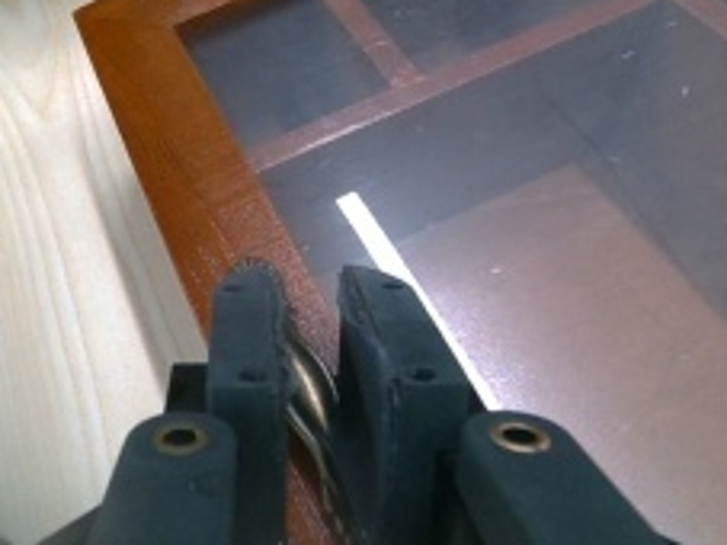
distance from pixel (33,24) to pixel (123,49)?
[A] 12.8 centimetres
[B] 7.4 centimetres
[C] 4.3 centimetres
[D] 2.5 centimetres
A
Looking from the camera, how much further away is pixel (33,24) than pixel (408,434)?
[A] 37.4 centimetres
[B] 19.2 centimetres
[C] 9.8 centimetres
B
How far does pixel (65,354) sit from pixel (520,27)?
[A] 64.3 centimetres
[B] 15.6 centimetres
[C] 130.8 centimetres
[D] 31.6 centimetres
B
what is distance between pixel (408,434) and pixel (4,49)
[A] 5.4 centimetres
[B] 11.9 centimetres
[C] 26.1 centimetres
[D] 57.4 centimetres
C
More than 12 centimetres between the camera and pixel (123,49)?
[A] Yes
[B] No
A
